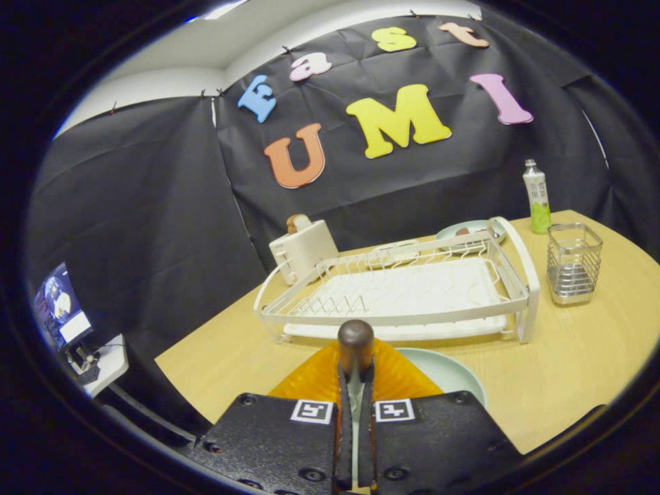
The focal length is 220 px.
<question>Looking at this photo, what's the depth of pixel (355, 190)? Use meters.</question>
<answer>Around 0.84 meters</answer>
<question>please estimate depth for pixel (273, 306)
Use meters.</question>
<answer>Around 0.37 meters</answer>
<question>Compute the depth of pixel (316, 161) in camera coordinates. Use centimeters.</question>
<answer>Around 87 centimeters</answer>
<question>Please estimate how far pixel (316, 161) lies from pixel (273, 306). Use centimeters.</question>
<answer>Around 73 centimeters</answer>
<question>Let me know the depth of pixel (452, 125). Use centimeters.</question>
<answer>Around 59 centimeters</answer>
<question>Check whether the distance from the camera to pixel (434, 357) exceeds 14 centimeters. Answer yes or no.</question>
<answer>Yes</answer>
